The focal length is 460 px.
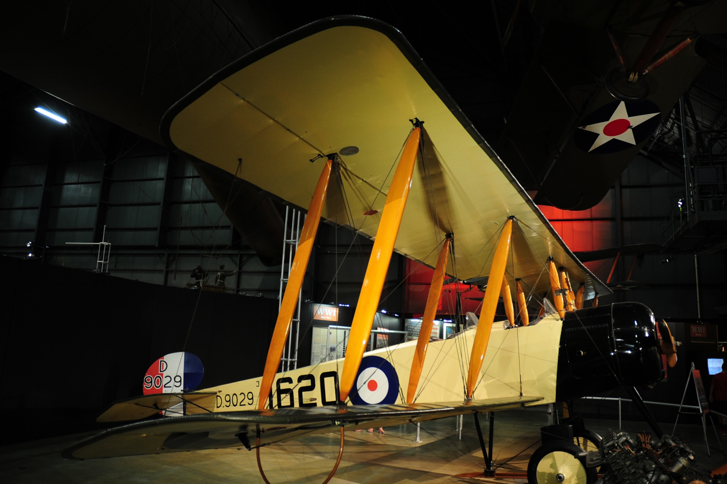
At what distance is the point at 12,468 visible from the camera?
4.96 m

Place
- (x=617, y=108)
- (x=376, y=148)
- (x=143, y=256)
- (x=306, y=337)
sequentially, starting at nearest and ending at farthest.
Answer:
(x=376, y=148) < (x=617, y=108) < (x=306, y=337) < (x=143, y=256)

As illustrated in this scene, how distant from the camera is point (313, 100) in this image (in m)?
3.14

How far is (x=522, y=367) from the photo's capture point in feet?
17.2

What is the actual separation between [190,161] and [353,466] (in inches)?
170

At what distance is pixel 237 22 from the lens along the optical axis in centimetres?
550

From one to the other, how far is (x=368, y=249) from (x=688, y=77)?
12636 millimetres

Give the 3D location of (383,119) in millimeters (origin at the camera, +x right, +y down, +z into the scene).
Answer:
(147, -896, 3334)

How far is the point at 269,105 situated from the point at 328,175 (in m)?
0.77

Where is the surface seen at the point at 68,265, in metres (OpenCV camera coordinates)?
(-13.10, 1.03, 20.28)

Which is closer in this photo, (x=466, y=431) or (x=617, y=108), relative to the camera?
(x=617, y=108)

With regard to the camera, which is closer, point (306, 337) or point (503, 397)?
point (503, 397)

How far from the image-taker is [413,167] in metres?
3.18

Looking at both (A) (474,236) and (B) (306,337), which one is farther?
(B) (306,337)

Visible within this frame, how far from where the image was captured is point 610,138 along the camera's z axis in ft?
22.4

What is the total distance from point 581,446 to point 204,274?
8.43 meters

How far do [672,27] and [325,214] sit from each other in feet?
15.3

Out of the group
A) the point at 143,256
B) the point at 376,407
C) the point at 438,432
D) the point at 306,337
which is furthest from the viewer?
the point at 143,256

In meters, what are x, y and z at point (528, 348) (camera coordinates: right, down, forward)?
(1.89, 1.22, 5.21)

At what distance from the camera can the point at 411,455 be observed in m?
6.66

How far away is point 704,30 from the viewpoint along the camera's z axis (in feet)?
17.3

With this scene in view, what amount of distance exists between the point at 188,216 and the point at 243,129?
17553 millimetres

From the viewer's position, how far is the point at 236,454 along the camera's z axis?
6.19 m
